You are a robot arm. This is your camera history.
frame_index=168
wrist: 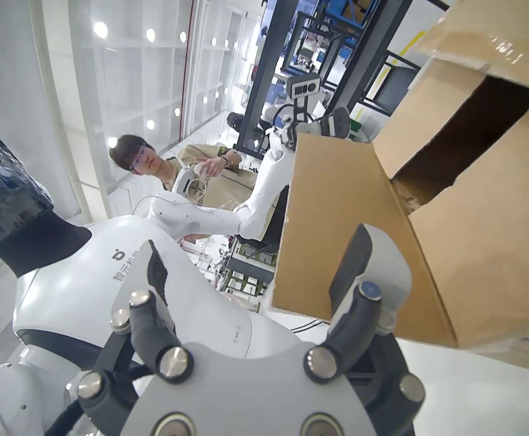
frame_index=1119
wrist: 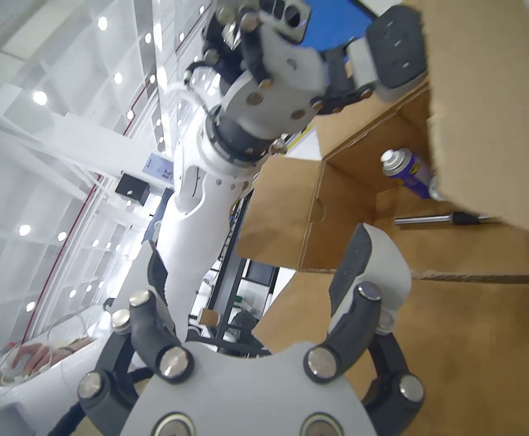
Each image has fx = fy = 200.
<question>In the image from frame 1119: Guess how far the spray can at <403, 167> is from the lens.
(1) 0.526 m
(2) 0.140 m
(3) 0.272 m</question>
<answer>3</answer>
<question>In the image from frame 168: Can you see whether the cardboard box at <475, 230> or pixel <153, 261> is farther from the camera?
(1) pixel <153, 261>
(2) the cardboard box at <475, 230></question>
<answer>2</answer>
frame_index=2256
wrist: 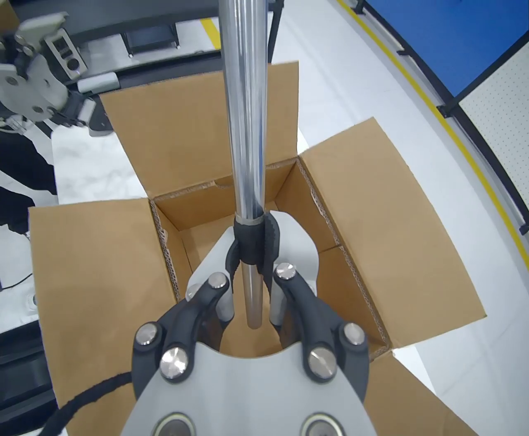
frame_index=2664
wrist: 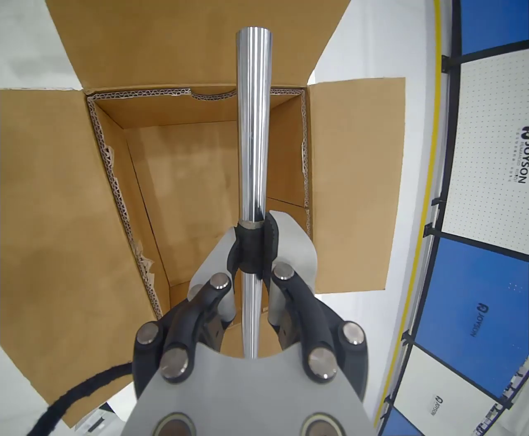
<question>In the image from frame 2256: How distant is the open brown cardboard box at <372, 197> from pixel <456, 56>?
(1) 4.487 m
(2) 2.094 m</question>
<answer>2</answer>
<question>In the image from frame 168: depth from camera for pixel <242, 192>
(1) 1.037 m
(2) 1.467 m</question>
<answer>1</answer>
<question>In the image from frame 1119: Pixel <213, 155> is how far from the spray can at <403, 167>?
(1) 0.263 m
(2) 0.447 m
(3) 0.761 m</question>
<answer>1</answer>
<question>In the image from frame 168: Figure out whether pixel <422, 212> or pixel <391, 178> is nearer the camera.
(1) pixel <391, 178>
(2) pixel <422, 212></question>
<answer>2</answer>
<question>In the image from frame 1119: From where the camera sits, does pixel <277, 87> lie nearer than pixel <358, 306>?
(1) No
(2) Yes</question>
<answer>1</answer>
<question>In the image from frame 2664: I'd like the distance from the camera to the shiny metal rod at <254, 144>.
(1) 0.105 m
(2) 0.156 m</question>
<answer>1</answer>
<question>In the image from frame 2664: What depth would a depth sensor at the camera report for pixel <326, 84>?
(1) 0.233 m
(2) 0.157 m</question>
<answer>1</answer>
